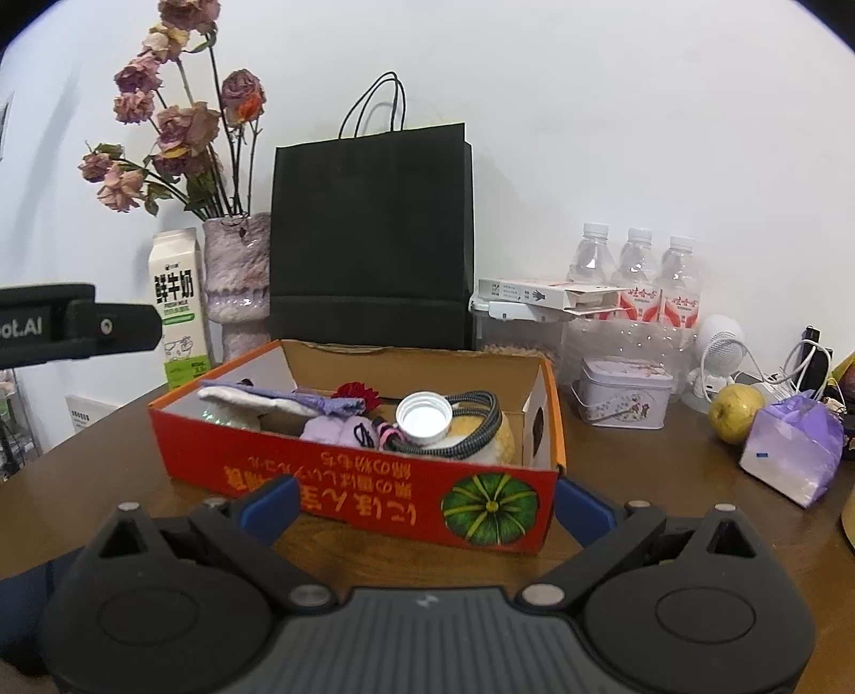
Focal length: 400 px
Prompt: Which edge of the image, right or left, should be trimmed inward to remove the yellow pear while keeping the white bottle cap at [424, 417]?
Response: right

Prompt: From the camera's view, is it untrue that the yellow pear is not to the right of the white bottle cap at [424, 417]?
Response: yes

Prompt: Scanning the photo from its left edge to its right, does the centre come after or before the small tin at [622, 398]?
Response: before

Prompt: Should the camera pan left to bring the milk carton at [178, 307] to the centre of the shot?
Response: yes

